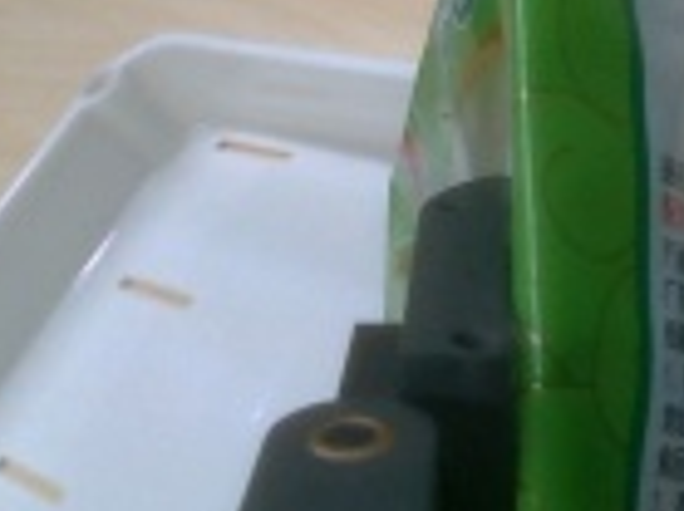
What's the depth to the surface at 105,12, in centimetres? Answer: around 45.7cm
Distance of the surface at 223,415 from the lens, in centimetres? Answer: around 29.3cm
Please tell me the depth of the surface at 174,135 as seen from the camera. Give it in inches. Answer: around 14.4in
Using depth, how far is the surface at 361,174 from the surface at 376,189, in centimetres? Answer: around 0.9cm
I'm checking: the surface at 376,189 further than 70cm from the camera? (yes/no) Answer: no
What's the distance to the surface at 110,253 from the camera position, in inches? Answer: around 14.0in
